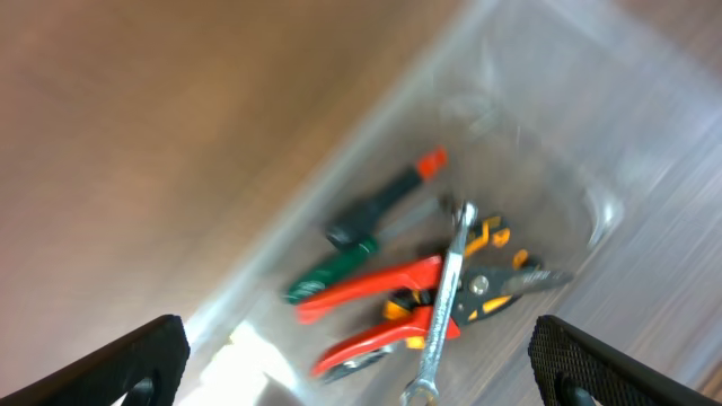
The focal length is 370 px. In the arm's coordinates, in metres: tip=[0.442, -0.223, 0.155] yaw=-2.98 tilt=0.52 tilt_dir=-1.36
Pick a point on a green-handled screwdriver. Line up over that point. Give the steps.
Green-handled screwdriver: pixel (336, 266)
Going straight down, the gripper lands at: (367, 267)
Offset right in the picture ≈ -0.020 m
Offset up in the picture ≈ 0.000 m
Picture right, in the arm's axes = (cos(yaw), sin(yaw)) = (cos(-2.98), sin(-2.98)) = (-0.987, -0.161)
Picture up, in the arm's axes = (-sin(yaw), cos(yaw)) = (0.161, -0.987)
Move = offset right * picture right + offset up * picture up = -0.020 * (-0.987, -0.161) + 0.000 * (0.161, -0.987) = (0.020, 0.003) m
Target = tip + move = (0.442, -0.223) + (0.020, 0.003) = (0.462, -0.220) m
Distance to move = sqrt(0.020^2 + 0.003^2) = 0.02022 m
Already lined up (within 0.02 m)? 0.02022 >= 0.02, so no
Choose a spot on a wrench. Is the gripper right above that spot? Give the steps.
Wrench: pixel (422, 387)
Going straight down, the gripper lands at: (367, 267)
Offset right in the picture ≈ 0.038 m
Offset up in the picture ≈ -0.082 m
Picture right, in the arm's axes = (cos(yaw), sin(yaw)) = (cos(-2.98), sin(-2.98)) = (-0.987, -0.161)
Picture up, in the arm's axes = (-sin(yaw), cos(yaw)) = (0.161, -0.987)
Move = offset right * picture right + offset up * picture up = 0.038 * (-0.987, -0.161) + (-0.082) * (0.161, -0.987) = (-0.051, 0.075) m
Target = tip + move = (0.442, -0.223) + (-0.051, 0.075) = (0.391, -0.148) m
Distance to move = sqrt((-0.051)^2 + 0.075^2) = 0.091 m
Lined up (within 0.02 m)? 0.091 >= 0.02, so no
